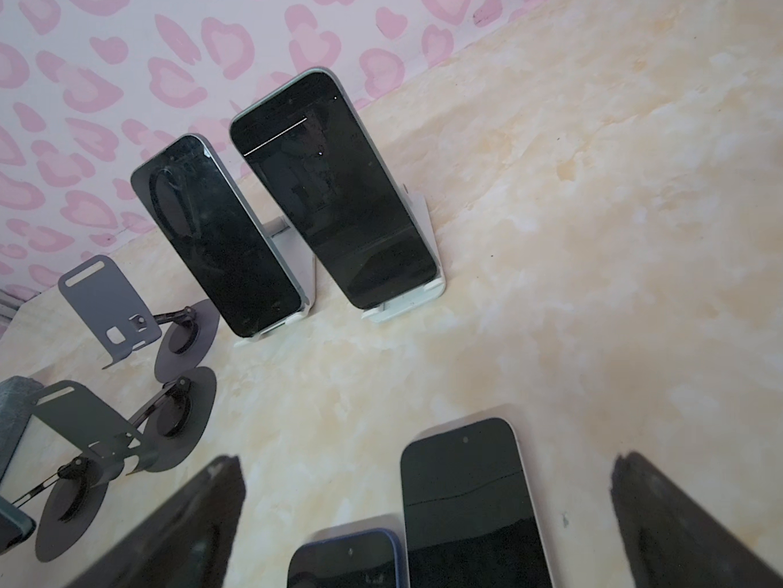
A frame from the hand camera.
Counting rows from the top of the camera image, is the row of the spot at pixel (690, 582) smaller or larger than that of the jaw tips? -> Larger.
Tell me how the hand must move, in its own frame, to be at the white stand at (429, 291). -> 3 millimetres to the right, 58 millimetres down, 178 millimetres forward.
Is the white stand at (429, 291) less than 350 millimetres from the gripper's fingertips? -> Yes.
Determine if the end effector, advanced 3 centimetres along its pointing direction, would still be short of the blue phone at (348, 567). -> Yes.
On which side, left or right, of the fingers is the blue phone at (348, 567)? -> Left.
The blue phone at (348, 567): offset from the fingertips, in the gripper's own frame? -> 41 millimetres to the left, 144 millimetres down, 54 millimetres forward.
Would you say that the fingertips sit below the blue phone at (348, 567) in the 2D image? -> No.
